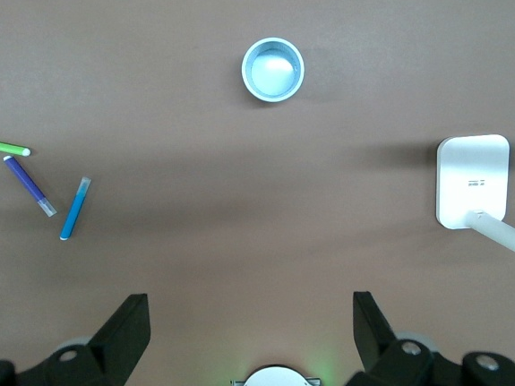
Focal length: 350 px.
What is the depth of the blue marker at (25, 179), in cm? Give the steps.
Real span ~ 13.1 cm
Opposite edges: (6, 156), (53, 214)
Apparent span = sqrt((53 - 6)**2 + (214 - 156)**2) = 75 px
Distance from the camera = focal length * real span / apparent span = 350 * 13.1 / 75 = 61.1 cm
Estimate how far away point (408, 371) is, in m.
0.09
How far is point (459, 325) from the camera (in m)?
0.69
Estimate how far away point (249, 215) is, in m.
0.65
